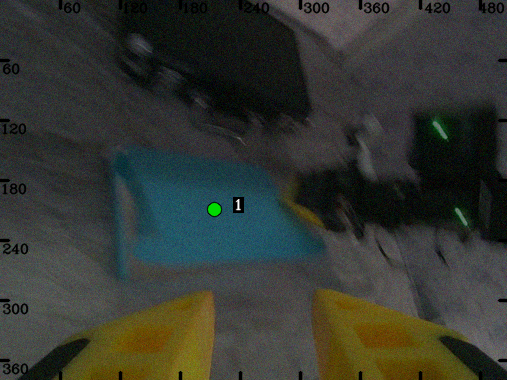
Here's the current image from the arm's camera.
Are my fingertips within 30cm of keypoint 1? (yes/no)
Yes.
